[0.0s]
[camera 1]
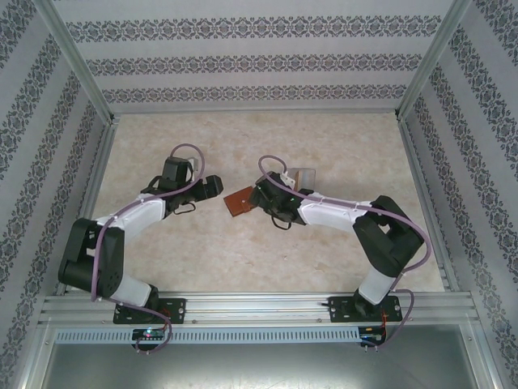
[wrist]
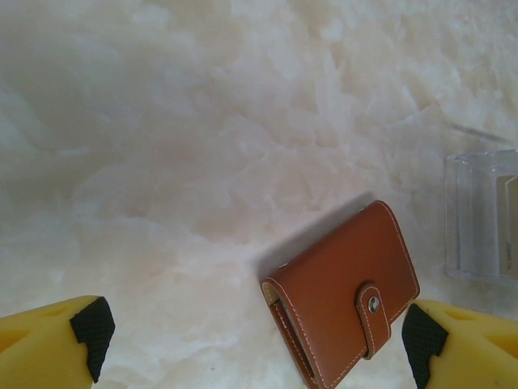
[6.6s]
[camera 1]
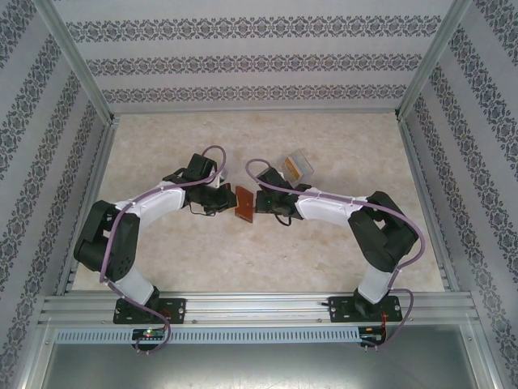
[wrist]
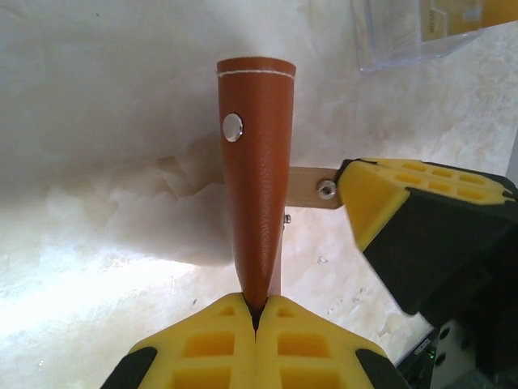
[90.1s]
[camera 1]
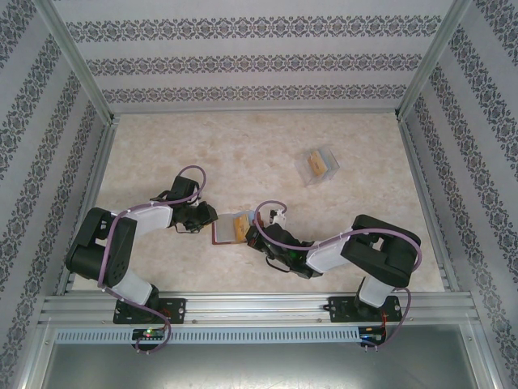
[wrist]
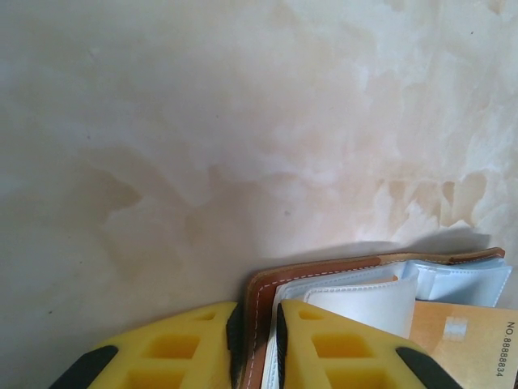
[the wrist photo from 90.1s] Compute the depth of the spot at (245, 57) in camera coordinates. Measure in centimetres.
7.1
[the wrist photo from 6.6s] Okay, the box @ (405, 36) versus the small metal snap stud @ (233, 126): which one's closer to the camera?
small metal snap stud
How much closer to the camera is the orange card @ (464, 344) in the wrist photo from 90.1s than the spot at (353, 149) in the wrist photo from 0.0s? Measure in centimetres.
10.5
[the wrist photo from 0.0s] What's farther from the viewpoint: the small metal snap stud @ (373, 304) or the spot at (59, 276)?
small metal snap stud @ (373, 304)
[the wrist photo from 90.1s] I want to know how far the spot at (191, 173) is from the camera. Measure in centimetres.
7.2
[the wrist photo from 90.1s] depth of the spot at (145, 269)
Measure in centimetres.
7.3
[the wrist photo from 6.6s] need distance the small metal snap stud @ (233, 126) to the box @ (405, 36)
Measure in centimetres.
19.5
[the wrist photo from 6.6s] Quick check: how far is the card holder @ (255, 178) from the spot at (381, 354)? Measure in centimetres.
4.6
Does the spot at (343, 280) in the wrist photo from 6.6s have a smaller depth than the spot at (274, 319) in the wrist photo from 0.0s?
Nope
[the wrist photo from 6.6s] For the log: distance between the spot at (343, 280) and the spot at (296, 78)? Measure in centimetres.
16.8
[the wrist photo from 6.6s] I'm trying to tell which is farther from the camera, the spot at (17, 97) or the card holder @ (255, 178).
spot at (17, 97)
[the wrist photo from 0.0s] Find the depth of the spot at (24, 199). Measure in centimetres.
13.5
